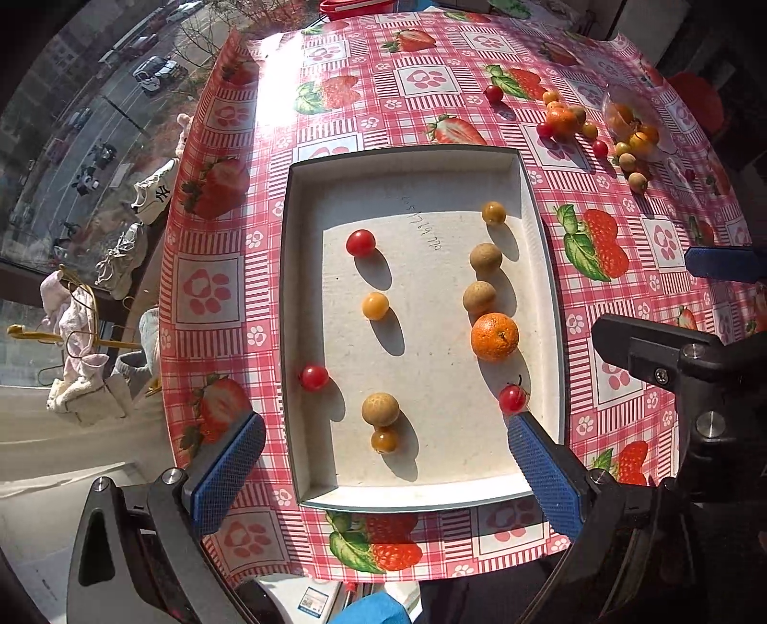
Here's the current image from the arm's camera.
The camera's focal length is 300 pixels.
> will need to grip the tan fruit at (480,293), how wide is it
Report lengths in inches.
1.0
> what depth is the shallow white tray at
Report lengths in inches.
8.6
> Using depth, how far is the orange fruit at (493,332) from the red tomato at (360,243), in inches?
4.8
